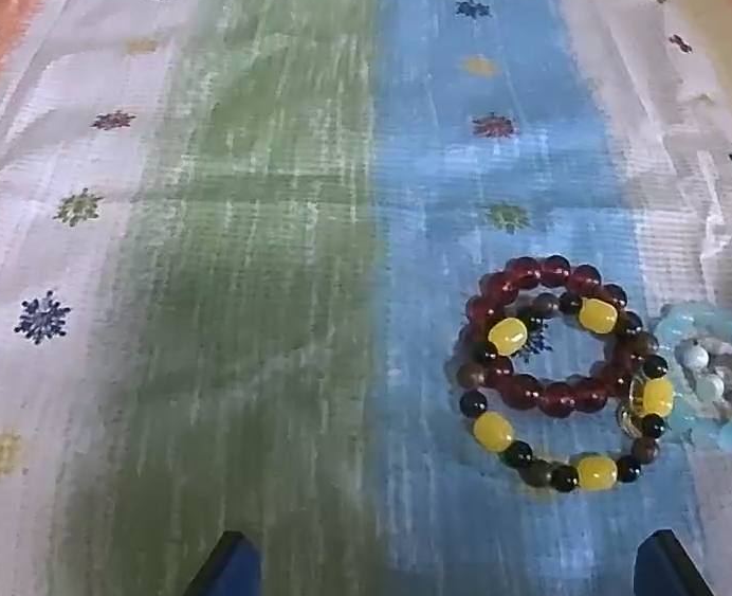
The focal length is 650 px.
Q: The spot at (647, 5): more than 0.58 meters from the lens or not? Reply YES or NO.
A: NO.
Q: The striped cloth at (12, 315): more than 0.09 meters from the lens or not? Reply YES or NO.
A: YES.
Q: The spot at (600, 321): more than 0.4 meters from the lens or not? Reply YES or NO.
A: NO.
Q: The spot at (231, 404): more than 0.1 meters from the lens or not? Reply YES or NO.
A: YES.
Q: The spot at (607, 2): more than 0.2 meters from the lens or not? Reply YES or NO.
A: YES.
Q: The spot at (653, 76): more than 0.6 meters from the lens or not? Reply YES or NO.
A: NO.
